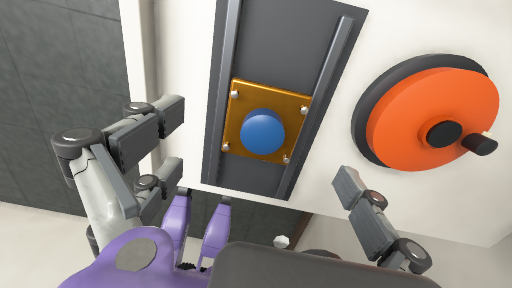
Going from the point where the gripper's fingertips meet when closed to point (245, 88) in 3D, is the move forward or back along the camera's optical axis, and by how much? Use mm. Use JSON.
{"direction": "forward", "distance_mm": 45}

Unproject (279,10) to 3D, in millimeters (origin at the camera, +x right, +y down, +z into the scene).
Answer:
(24, -134, 186)

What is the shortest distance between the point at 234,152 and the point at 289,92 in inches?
3.93

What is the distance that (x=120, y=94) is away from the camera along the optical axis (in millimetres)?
1194

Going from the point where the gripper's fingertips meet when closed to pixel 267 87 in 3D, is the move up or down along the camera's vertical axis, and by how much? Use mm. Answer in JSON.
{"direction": "up", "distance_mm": 71}

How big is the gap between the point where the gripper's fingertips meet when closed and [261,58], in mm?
121

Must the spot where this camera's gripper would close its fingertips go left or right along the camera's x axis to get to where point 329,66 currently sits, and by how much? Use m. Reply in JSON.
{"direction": "right", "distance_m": 0.074}

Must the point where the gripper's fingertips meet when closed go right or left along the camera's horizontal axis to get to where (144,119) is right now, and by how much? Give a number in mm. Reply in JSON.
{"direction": "left", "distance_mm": 60}

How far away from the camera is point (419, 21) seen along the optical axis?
0.19 metres

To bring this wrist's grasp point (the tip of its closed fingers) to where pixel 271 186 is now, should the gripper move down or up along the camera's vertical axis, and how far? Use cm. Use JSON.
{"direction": "down", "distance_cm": 5.7}

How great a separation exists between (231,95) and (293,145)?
0.10 metres

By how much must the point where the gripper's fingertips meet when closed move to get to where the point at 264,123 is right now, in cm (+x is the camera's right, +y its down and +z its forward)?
(0.4, -3.2, 3.5)

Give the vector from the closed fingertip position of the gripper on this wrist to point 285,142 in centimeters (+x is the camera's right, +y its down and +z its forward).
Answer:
(3.1, -1.3, 7.4)

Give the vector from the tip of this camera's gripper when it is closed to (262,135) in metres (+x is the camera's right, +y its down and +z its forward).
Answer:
(0.002, -0.020, 0.042)

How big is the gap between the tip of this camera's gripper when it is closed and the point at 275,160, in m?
0.09

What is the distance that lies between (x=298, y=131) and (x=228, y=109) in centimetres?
8.5

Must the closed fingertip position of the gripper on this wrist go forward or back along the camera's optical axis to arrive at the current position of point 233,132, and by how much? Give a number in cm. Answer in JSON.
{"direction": "forward", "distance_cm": 7.1}

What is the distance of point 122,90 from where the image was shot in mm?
1180

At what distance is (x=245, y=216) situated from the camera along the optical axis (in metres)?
1.69

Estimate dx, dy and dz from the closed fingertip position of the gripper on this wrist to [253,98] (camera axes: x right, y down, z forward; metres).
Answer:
(-0.007, -0.061, 0.049)
